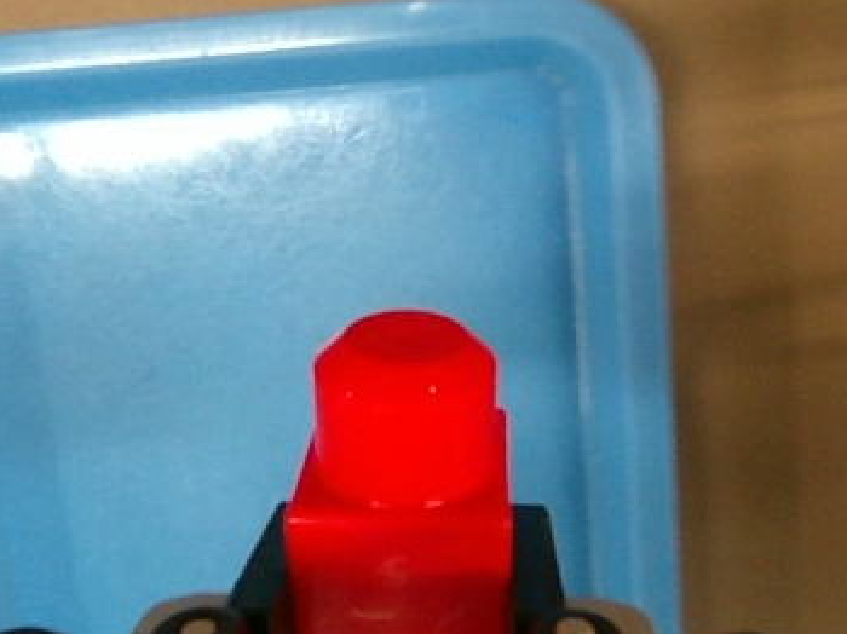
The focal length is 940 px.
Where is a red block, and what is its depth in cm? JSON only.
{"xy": [398, 509], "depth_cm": 13.0}
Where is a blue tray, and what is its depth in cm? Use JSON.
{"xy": [90, 243], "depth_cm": 31.2}
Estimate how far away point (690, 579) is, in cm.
33.3
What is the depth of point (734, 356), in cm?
31.7
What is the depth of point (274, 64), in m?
0.28
